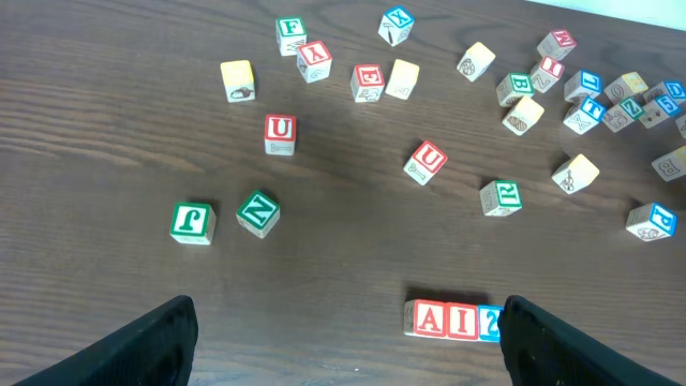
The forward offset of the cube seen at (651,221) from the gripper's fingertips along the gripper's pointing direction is 26.3 centimetres.
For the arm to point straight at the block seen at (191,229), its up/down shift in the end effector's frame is 8.8 centimetres down.
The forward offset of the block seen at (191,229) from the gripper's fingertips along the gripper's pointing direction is 18.4 centimetres.
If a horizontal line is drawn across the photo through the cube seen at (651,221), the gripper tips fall below it.
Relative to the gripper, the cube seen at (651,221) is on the right.
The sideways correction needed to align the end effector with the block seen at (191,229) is 13.2 centimetres left.
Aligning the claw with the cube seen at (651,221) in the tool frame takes 34.3 centimetres right and 12.6 centimetres down.
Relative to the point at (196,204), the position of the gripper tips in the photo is lower.
